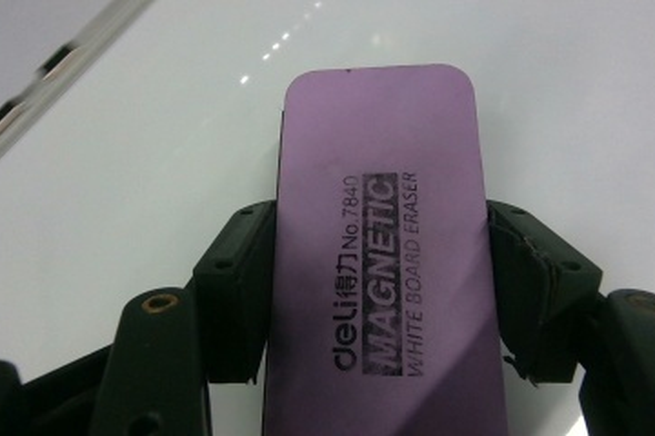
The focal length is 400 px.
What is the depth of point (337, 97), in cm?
9.3
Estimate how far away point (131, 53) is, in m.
0.17
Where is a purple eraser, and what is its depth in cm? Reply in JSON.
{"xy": [384, 353], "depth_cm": 7.4}
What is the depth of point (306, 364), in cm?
7.5
